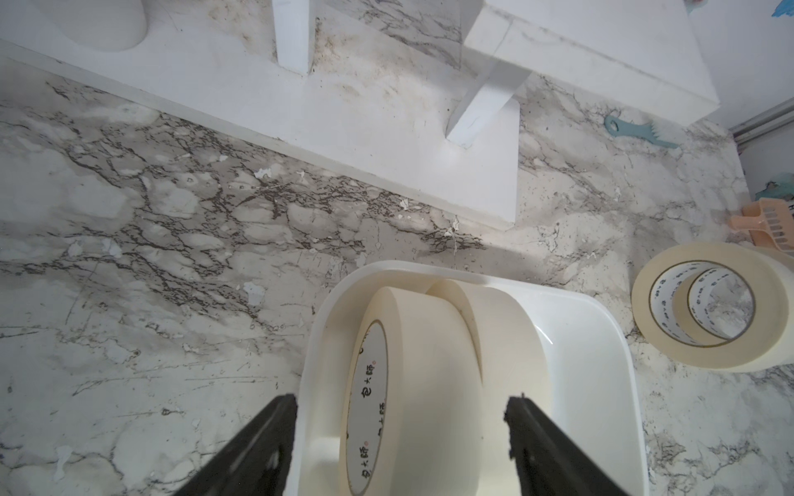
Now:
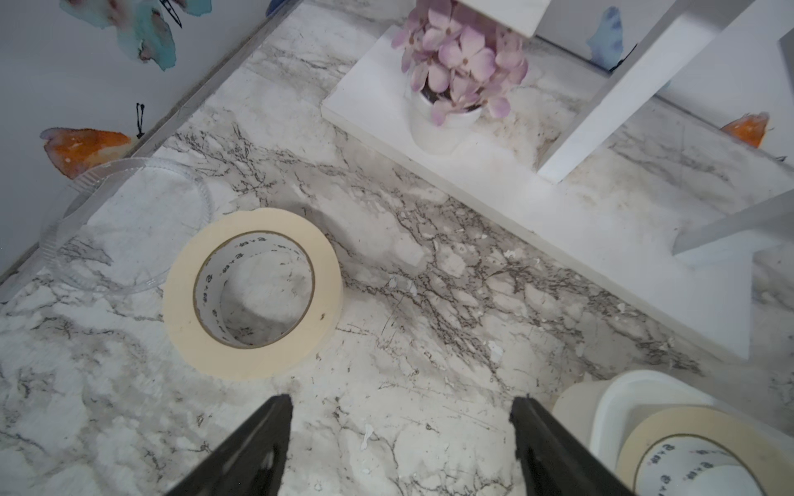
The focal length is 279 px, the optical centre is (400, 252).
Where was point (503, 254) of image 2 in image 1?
[253, 176]
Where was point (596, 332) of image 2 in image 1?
[377, 237]
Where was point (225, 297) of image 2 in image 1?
out of view
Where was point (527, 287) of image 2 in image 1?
[291, 207]
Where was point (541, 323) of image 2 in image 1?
[312, 244]
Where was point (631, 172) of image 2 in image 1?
[400, 53]
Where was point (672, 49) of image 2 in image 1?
out of view
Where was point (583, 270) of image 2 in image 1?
[356, 174]
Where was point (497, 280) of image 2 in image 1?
[249, 209]
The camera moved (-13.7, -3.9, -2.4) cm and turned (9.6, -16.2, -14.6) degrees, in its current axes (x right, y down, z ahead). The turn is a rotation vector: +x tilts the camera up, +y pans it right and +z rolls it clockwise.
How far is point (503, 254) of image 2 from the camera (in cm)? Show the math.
In image 1: (253, 176)
Lens distortion: small
Without the rotation = (253, 176) rotated by (-9.6, 16.2, 14.6) degrees = (360, 208)
Parallax in x = 360 - 503 = -143 px
Pixels from centre = 360 - 400 = -40 px
Depth = (focal length * move right - pixels from centre * move ahead) / parallax = (279 * (-13.7) - (-40) * (-2.4)) / (-143) = (-3822.3 - 96) / (-143) = -3918.3 / (-143) = 27.4 cm
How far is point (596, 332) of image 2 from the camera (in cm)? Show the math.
In image 1: (377, 237)
Lens distortion: small
Without the rotation = (377, 237) rotated by (-9.6, 16.2, 14.6) degrees = (455, 289)
Parallax in x = 455 - 596 = -141 px
Pixels from centre = 455 - 400 = 55 px
Depth = (focal length * move right - pixels from centre * move ahead) / parallax = (279 * (-13.7) - 55 * (-2.4)) / (-141) = (-3822.3 - (-132)) / (-141) = -3690.3 / (-141) = 26.2 cm
